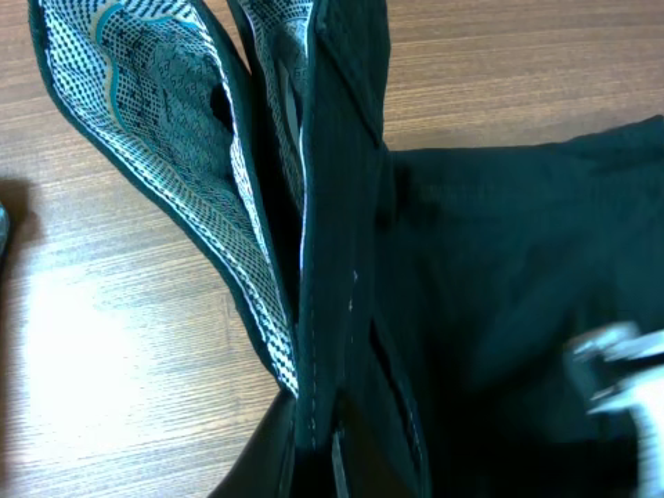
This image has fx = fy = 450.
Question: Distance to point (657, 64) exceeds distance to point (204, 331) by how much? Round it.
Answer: 7 cm.

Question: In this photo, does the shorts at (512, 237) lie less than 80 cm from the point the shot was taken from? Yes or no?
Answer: Yes.

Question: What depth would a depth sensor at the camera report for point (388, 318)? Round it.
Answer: 32 cm.

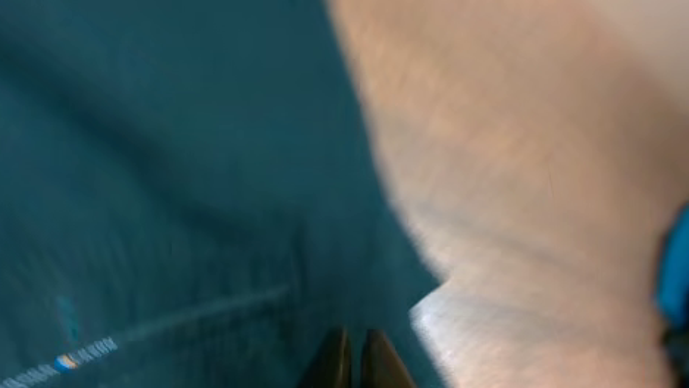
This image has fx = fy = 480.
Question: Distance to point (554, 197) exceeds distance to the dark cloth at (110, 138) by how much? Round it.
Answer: 17 cm.

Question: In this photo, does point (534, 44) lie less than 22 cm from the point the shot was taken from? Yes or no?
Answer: No.

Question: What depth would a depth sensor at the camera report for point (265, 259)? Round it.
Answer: 21 cm.

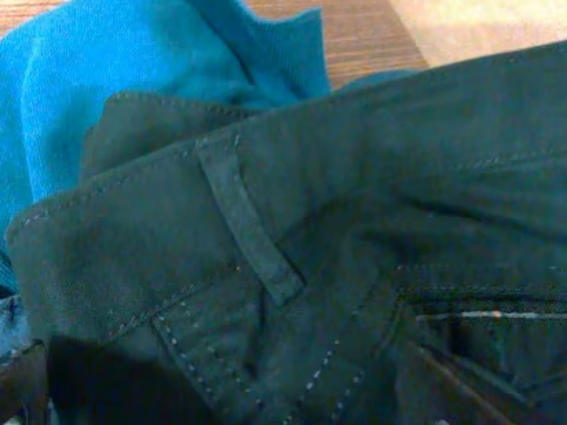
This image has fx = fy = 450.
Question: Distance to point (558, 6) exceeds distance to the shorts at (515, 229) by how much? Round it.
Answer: 6 cm.

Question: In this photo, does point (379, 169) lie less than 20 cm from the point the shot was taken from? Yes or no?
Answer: Yes.

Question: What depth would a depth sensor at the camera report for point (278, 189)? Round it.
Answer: 13 cm.

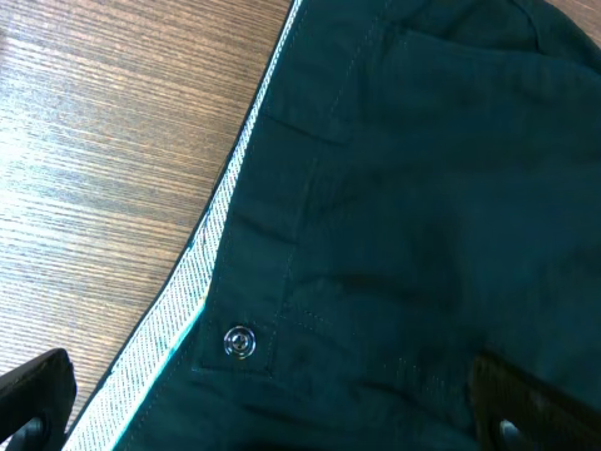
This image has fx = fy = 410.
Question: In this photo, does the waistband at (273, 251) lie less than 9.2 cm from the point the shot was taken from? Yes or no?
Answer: No.

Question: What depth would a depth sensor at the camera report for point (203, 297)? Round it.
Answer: 19 cm.

